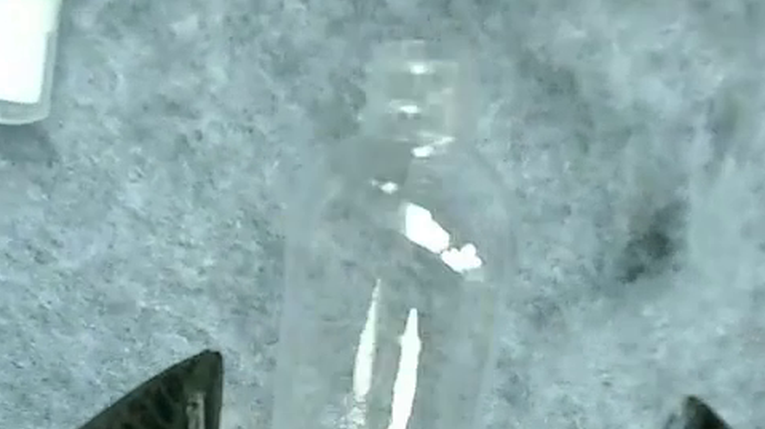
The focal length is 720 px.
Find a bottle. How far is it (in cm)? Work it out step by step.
Position in the image: (400, 228)
Edges: (283, 323), (493, 339)
Size in pixels = √((493 - 283)² + (339 - 323)²) = 211 px
True size ≈ 4.7 cm
Distance = focal length × true size / size in pixels = 720 × 4.7 / 211 = 16.0 cm
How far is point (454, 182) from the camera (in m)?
0.14
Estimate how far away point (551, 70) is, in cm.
13.5
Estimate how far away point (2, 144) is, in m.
0.15
